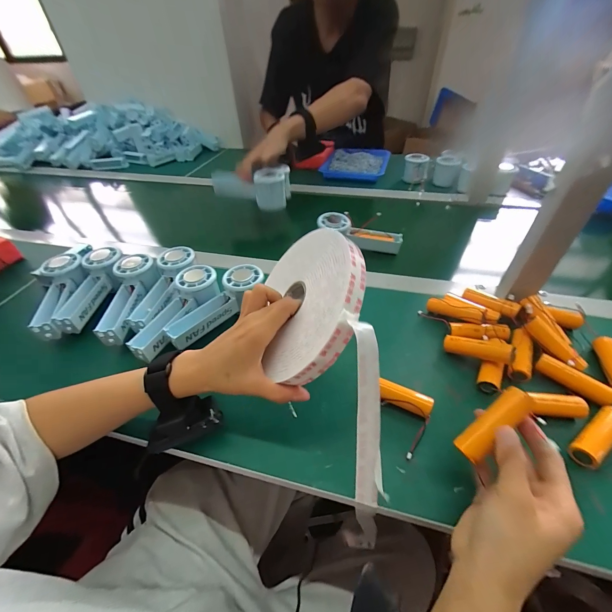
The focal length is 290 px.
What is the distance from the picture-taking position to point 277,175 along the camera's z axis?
1.745ft

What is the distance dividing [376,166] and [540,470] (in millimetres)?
786

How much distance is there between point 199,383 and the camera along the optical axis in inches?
10.62

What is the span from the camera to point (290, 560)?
1.704ft

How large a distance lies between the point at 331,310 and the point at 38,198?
2.203 metres

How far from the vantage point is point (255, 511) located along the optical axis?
0.434 m

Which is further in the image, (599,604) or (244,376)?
(599,604)

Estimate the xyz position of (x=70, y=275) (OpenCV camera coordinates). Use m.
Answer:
(-0.364, -0.047, 0.446)

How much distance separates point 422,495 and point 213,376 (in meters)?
0.219

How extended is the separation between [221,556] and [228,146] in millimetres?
1112

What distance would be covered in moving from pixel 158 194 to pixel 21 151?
40.6cm

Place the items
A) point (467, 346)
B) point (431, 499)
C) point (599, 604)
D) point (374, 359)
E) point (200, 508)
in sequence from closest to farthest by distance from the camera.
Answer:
point (374, 359) → point (431, 499) → point (467, 346) → point (200, 508) → point (599, 604)

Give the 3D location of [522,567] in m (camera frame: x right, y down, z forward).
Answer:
(0.132, 0.159, 0.176)

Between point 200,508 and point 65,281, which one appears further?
point 65,281

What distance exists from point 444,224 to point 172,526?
2.824ft

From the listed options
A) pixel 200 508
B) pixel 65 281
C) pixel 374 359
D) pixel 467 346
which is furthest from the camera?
pixel 65 281

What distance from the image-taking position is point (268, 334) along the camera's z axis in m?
0.264

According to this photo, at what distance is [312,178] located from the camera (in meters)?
0.784

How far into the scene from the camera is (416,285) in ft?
1.567

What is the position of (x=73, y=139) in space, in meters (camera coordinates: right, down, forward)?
(-0.765, -0.549, 0.954)

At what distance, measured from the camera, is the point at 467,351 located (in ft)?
1.134

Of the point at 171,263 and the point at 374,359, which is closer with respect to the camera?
the point at 374,359

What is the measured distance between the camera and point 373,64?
0.655 metres
